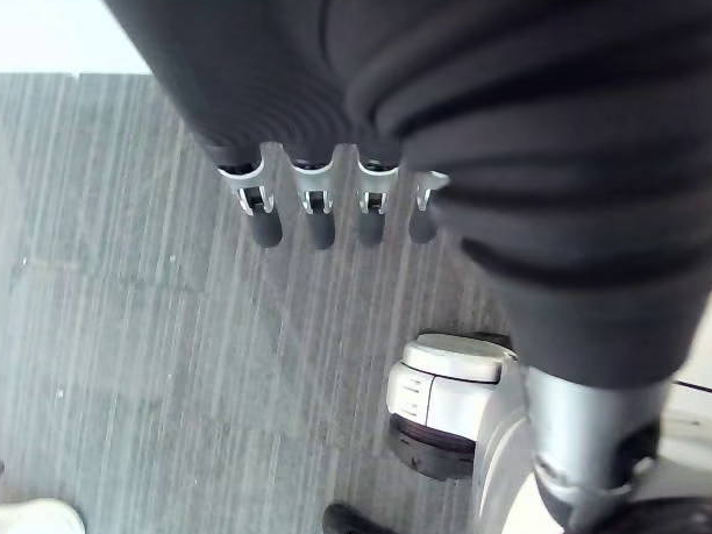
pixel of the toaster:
toaster not visible
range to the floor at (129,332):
26.0 inches
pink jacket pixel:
no pink jacket in view
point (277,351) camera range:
24.1 inches
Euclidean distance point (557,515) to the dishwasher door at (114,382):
not in view
